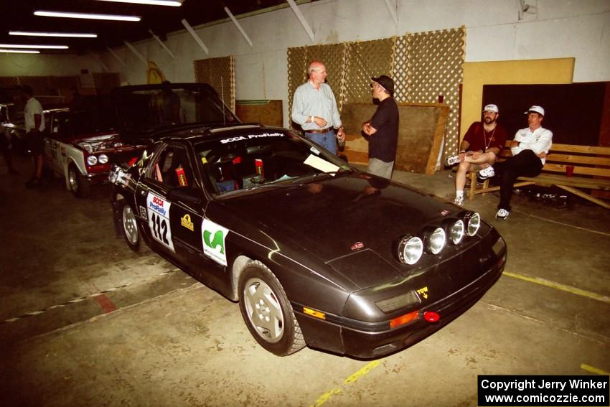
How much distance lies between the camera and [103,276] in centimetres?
403

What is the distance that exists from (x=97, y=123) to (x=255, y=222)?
6.17 m

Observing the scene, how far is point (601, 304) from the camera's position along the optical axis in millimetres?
3082

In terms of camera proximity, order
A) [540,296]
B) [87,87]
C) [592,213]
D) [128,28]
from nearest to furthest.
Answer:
[540,296], [592,213], [128,28], [87,87]

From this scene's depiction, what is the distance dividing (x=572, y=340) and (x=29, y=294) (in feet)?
15.2

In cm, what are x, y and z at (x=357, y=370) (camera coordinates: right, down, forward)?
(34, 108, 248)

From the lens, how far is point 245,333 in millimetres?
2926

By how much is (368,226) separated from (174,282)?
2217mm

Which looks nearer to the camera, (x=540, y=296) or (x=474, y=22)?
(x=540, y=296)

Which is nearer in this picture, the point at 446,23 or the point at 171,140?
the point at 171,140

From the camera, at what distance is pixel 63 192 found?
301 inches

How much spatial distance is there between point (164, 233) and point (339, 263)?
1949 mm

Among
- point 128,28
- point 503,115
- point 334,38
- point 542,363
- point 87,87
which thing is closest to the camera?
point 542,363

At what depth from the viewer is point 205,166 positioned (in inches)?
125

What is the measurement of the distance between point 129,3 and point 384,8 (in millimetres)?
6395

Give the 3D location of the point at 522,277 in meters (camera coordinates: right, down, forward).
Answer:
(2.03, 0.69, 3.58)

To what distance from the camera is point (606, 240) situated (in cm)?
431

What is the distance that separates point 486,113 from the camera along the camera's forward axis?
5.79 metres

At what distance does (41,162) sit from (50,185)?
50cm

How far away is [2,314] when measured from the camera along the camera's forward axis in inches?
133

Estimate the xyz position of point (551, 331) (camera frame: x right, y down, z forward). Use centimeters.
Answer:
(177, 92, 276)

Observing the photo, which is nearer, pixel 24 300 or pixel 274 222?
pixel 274 222

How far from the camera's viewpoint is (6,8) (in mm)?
9688
